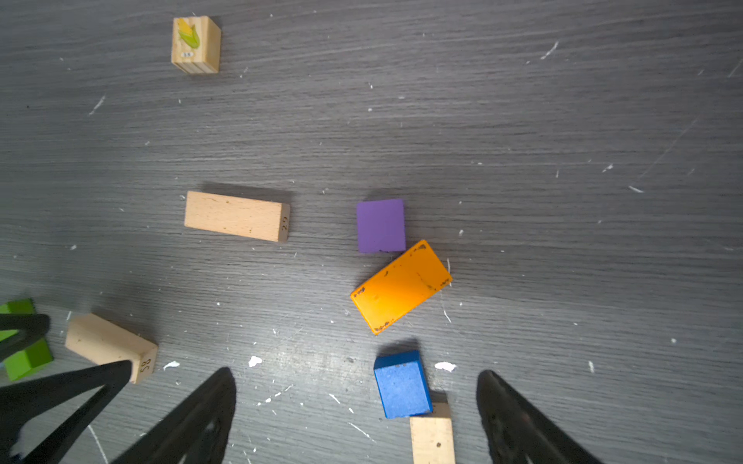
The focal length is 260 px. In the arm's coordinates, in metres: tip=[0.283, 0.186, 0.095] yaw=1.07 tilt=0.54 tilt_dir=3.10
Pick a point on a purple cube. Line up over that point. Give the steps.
Purple cube: at (379, 224)
Going straight down, the gripper lands at: (382, 322)
Gap right in the image ~ -0.001 m
Gap up in the image ~ 0.056 m
Image right, in the arm's axes = (cos(yaw), sin(yaw)) = (cos(1.07), sin(1.07)) = (0.480, 0.877)
Image up, in the arm's axes = (-sin(yaw), cos(yaw)) = (-0.877, 0.480)
Move = gap right * image right + gap up * image up = -0.001 * (0.480, 0.877) + 0.056 * (-0.877, 0.480) = (-0.050, 0.026) m
New position = tip + move = (0.283, 0.186) + (-0.050, 0.026) = (0.233, 0.212) m
Distance to move = sqrt((-0.050)**2 + 0.026**2) = 0.056 m
Already lined up (within 0.02 m)? 0.056 >= 0.02, so no
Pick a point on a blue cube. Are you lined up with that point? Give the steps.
Blue cube: at (401, 386)
Going straight down, the gripper lands at: (382, 322)
Gap right in the image ~ 0.012 m
Gap up in the image ~ -0.036 m
Image right, in the arm's axes = (cos(yaw), sin(yaw)) = (cos(1.07), sin(1.07)) = (0.480, 0.877)
Image up, in the arm's axes = (-sin(yaw), cos(yaw)) = (-0.877, 0.480)
Move = gap right * image right + gap up * image up = 0.012 * (0.480, 0.877) + (-0.036) * (-0.877, 0.480) = (0.037, -0.007) m
New position = tip + move = (0.283, 0.186) + (0.037, -0.007) = (0.320, 0.179) m
Distance to move = sqrt(0.037**2 + (-0.007)**2) = 0.038 m
Lined up (within 0.02 m)? 0.038 >= 0.02, so no
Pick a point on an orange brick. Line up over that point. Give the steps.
Orange brick: at (399, 287)
Going straight down, the gripper lands at: (382, 322)
Gap right in the image ~ 0.010 m
Gap up in the image ~ 0.021 m
Image right, in the arm's axes = (cos(yaw), sin(yaw)) = (cos(1.07), sin(1.07)) = (0.480, 0.877)
Image up, in the arm's axes = (-sin(yaw), cos(yaw)) = (-0.877, 0.480)
Move = gap right * image right + gap up * image up = 0.010 * (0.480, 0.877) + 0.021 * (-0.877, 0.480) = (-0.014, 0.019) m
New position = tip + move = (0.283, 0.186) + (-0.014, 0.019) = (0.269, 0.205) m
Distance to move = sqrt((-0.014)**2 + 0.019**2) = 0.024 m
Already lined up (within 0.02 m)? 0.024 >= 0.02, so no
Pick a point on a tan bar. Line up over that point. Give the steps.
Tan bar: at (432, 438)
Going straight down, the gripper lands at: (382, 322)
Gap right in the image ~ 0.030 m
Gap up in the image ~ -0.066 m
Image right, in the arm's axes = (cos(yaw), sin(yaw)) = (cos(1.07), sin(1.07)) = (0.480, 0.877)
Image up, in the arm's axes = (-sin(yaw), cos(yaw)) = (-0.877, 0.480)
Move = gap right * image right + gap up * image up = 0.030 * (0.480, 0.877) + (-0.066) * (-0.877, 0.480) = (0.072, -0.005) m
New position = tip + move = (0.283, 0.186) + (0.072, -0.005) = (0.355, 0.181) m
Distance to move = sqrt(0.072**2 + (-0.005)**2) = 0.072 m
Already lined up (within 0.02 m)? 0.072 >= 0.02, so no
